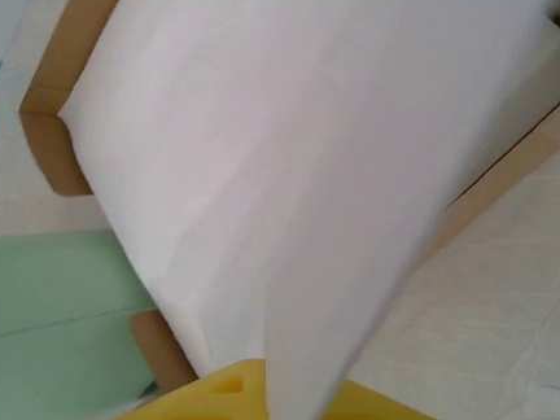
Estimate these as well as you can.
What distance separates the surface at (200, 291) from the surface at (361, 371)?
a. 81 mm
b. 153 mm
a
closer to camera: the surface at (4, 232) or the surface at (141, 221)?
a. the surface at (4, 232)
b. the surface at (141, 221)
b
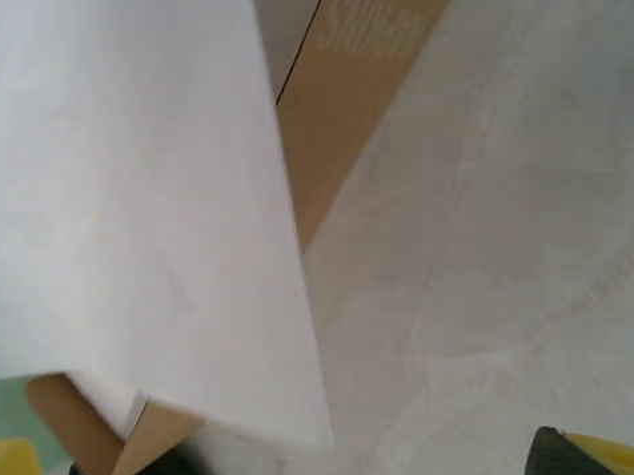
What distance separates the surface at (437, 88) from the surface at (125, 139)?
a. 273 mm
b. 50 mm
c. 155 mm
d. 88 mm
d
